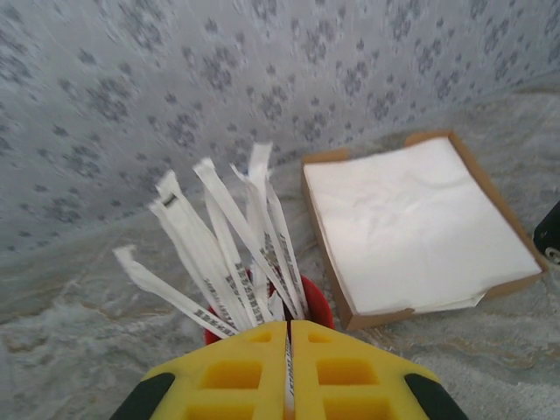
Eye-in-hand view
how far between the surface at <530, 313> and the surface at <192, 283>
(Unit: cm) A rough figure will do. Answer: Just about 38cm.
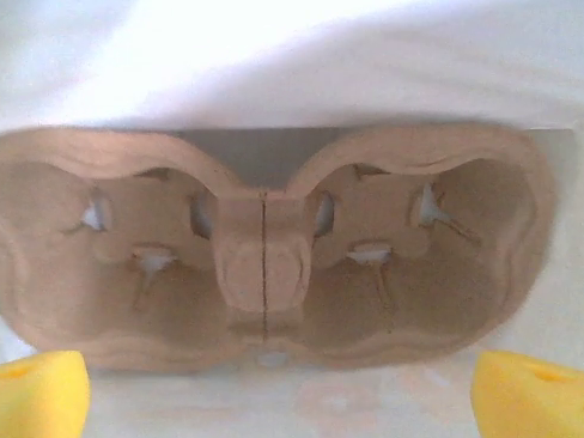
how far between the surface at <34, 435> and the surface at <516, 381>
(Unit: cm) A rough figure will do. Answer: Just about 8cm.
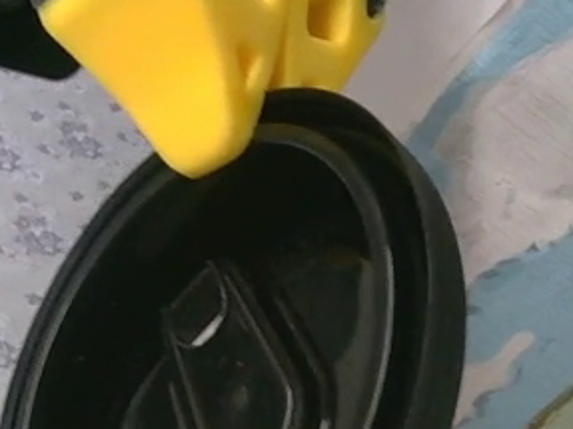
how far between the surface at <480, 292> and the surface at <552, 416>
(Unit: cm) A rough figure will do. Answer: Just about 9cm.
